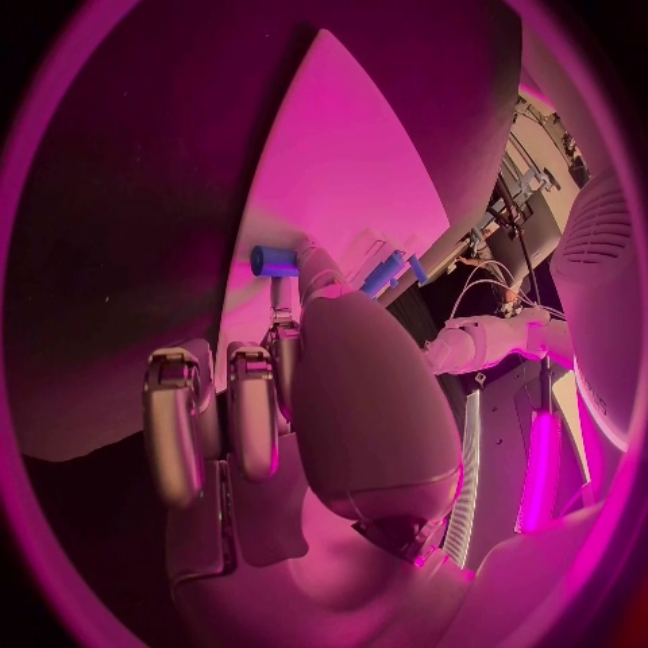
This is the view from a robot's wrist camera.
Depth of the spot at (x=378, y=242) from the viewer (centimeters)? 15.3
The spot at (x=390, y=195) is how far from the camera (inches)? 5.0
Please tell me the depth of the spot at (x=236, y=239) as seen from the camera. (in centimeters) 9.1
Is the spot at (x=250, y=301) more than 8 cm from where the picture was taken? yes
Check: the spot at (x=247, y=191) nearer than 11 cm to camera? yes
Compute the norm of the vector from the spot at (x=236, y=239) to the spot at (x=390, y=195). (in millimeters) 118
